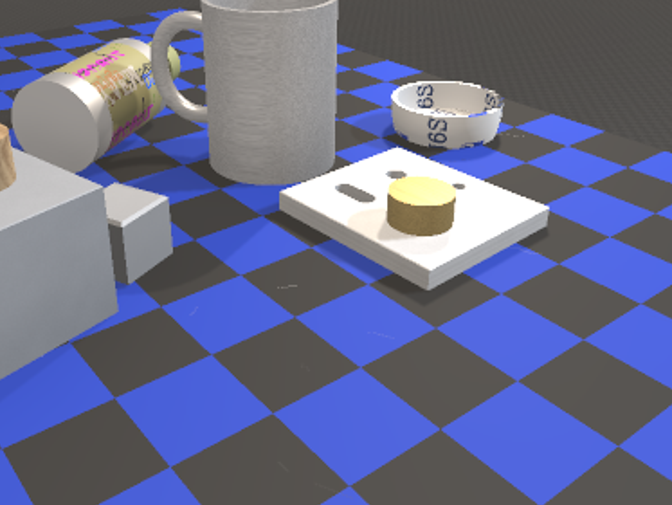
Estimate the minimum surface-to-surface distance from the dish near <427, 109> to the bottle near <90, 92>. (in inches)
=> 5.3
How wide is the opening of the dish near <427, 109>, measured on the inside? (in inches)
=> 2.4
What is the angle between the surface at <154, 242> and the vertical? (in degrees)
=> 0
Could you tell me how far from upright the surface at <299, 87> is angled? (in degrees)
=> 0
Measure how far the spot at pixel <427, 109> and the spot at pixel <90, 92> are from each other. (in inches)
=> 8.4
